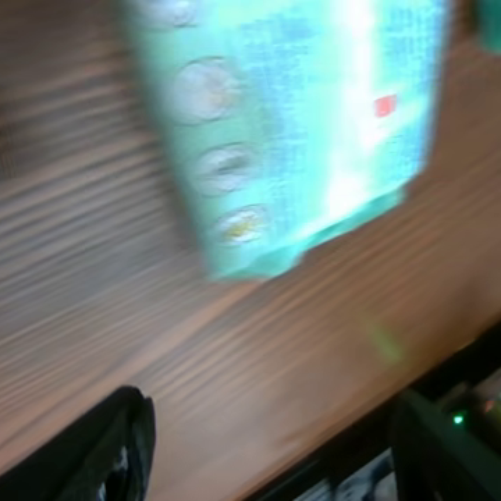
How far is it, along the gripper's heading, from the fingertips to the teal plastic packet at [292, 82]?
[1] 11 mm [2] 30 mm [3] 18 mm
2
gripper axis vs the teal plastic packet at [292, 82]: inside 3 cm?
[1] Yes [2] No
2
